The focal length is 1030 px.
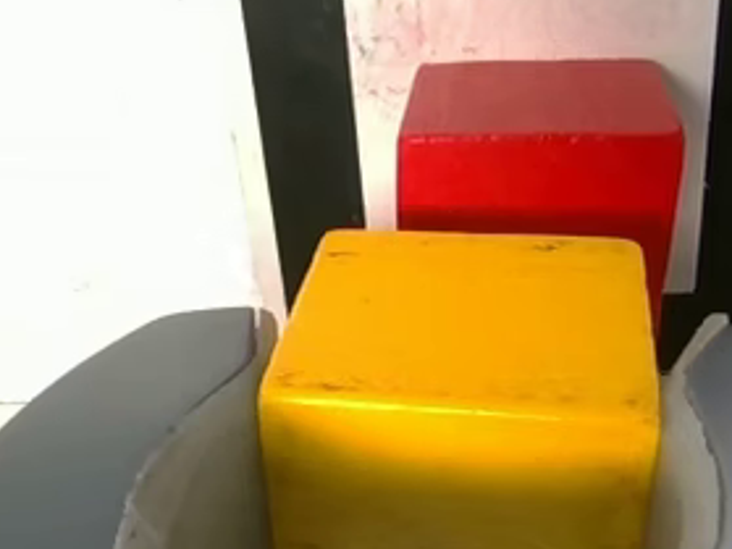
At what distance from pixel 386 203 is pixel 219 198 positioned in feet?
0.108

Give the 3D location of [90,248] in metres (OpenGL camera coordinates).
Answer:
(-0.057, 0.005, -0.211)

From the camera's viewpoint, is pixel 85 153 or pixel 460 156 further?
pixel 85 153

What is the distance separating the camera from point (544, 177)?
0.497 feet

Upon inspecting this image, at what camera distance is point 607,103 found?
0.160 metres

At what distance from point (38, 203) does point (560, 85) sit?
4.16 inches

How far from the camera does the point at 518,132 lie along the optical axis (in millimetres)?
151

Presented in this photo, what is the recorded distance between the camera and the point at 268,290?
211 mm

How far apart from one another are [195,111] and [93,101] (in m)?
0.020

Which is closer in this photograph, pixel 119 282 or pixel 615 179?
pixel 615 179

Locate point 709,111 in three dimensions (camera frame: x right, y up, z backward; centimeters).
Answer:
(5.9, 2.7, -18.6)

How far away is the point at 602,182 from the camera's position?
0.151 meters

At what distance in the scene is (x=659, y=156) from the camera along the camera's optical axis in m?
0.149

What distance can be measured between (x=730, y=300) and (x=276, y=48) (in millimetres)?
97

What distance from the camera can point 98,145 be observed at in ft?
0.662

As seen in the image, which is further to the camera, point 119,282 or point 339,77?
point 119,282

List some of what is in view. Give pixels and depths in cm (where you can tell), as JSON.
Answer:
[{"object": "yellow cube", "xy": [465, 442]}, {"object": "red cube", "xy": [541, 164], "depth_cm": 15.1}]

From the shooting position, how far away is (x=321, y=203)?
0.662 ft
